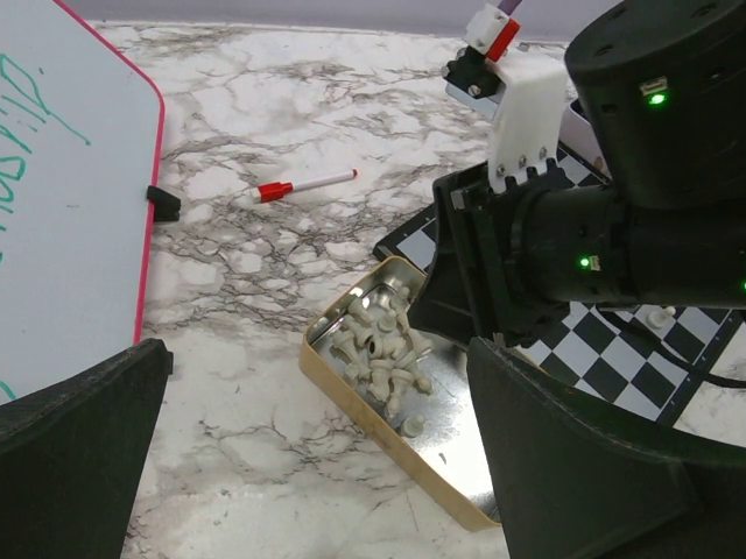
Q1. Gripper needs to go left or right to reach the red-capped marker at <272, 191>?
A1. left

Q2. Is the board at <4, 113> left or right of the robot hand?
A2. left

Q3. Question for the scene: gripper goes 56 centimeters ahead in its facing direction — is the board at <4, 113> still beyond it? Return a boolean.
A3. False

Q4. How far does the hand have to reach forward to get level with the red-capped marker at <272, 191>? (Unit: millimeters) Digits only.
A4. 297

